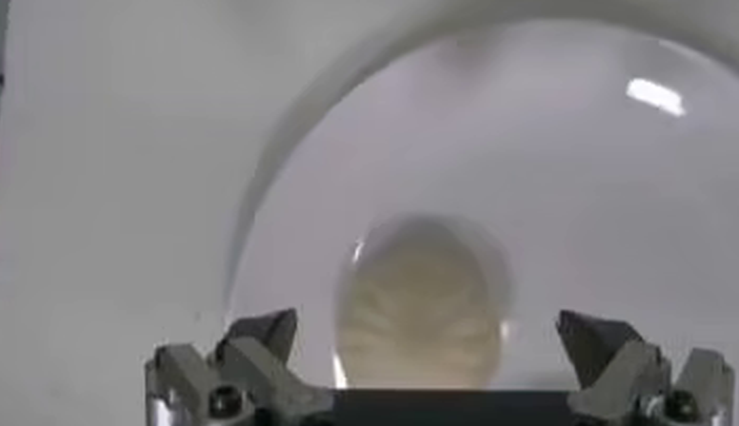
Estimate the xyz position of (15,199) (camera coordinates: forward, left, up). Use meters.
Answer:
(0.353, 0.175, 0.007)

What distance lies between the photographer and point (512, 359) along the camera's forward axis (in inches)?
13.58

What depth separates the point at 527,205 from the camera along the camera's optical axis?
0.340 m

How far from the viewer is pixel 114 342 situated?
35.4cm

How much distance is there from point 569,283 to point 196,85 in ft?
0.686

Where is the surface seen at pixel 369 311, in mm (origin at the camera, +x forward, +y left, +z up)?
(329, 0, -45)

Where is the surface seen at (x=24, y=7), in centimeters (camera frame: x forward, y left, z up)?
(35.0, 17.3, 10.3)

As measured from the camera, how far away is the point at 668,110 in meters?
0.330

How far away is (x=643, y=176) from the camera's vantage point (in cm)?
33.8

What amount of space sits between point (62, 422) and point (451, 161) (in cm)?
23.1

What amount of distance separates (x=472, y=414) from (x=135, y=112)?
25.4 cm

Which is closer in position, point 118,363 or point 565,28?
point 565,28

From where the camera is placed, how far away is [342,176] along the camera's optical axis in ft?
1.102

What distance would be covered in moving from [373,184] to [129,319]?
0.453 ft

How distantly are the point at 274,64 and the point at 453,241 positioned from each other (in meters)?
0.125

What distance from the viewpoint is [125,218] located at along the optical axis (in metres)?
0.351

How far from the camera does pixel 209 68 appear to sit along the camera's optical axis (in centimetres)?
34.8

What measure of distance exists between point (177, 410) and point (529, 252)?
21.7cm

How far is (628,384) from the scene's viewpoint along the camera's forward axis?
16.5 centimetres
